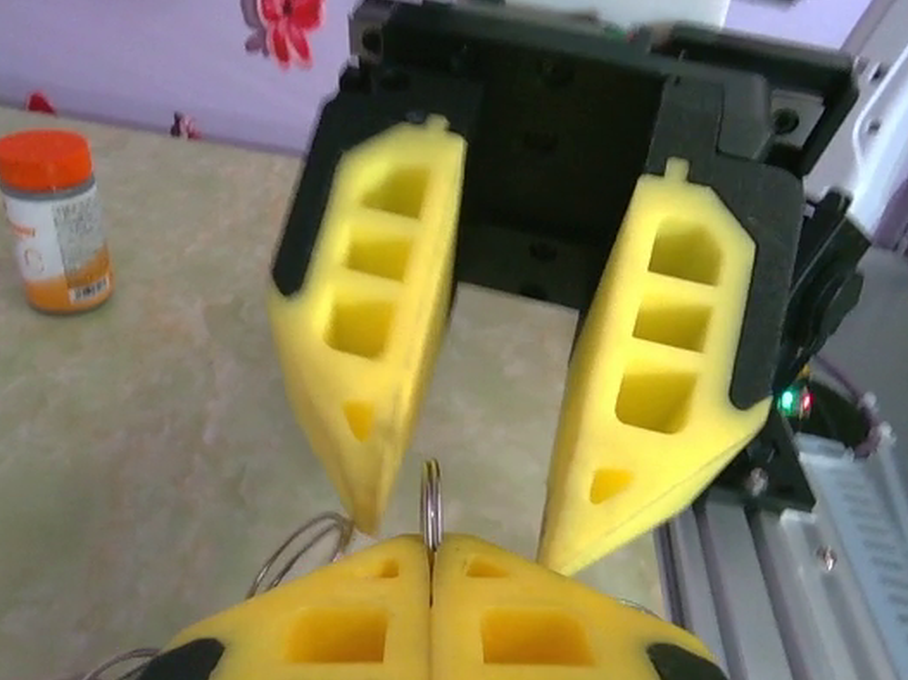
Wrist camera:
the bottle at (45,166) horizontal side vs hand = left
the bottle depth from viewpoint = 38.8 cm
